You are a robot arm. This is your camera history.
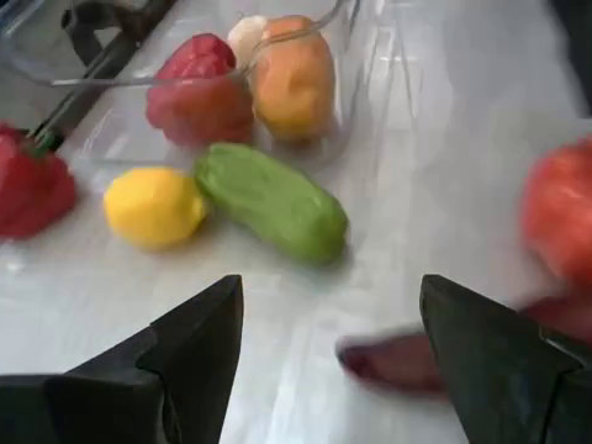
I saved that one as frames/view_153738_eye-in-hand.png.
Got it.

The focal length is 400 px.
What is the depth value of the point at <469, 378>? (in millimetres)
81 millimetres

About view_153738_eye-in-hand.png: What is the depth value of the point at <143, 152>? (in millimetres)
340 millimetres

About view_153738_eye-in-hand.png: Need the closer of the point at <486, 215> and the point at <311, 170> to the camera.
The point at <486, 215>

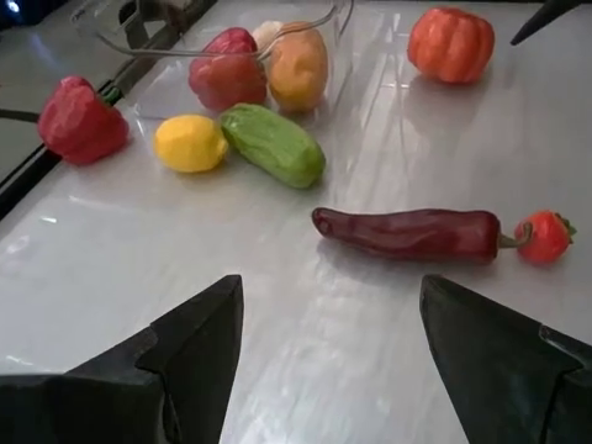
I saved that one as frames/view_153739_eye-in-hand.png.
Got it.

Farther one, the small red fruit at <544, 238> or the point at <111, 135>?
The point at <111, 135>

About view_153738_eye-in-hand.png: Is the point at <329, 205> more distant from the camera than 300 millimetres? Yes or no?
No

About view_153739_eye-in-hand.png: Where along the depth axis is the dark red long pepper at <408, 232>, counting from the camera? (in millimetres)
268 millimetres

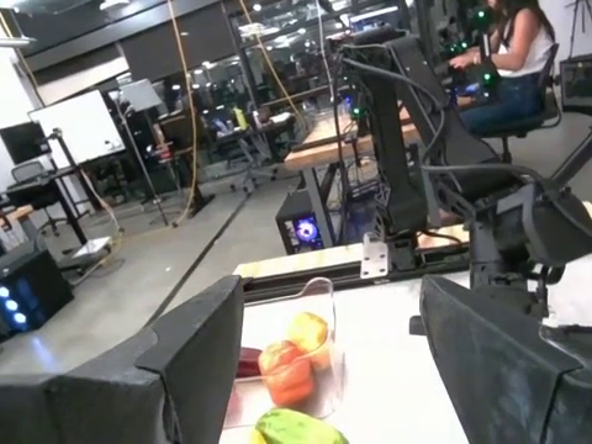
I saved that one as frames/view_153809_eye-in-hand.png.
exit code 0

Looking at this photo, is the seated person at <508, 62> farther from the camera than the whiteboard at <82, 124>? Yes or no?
No

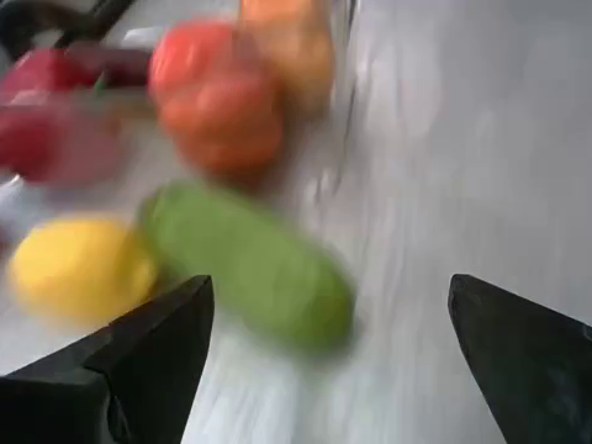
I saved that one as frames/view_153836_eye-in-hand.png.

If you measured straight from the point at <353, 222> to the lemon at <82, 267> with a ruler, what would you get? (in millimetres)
130 millimetres

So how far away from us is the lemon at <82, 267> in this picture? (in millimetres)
172 millimetres

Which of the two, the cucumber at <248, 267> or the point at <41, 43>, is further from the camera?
The point at <41, 43>

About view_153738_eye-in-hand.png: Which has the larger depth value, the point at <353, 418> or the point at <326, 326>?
The point at <326, 326>

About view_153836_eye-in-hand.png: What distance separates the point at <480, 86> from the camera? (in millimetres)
251 millimetres

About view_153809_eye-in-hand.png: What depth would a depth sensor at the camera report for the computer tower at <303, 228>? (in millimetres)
2389 millimetres

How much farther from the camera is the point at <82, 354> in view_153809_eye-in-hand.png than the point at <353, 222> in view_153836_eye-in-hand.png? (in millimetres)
2387 millimetres

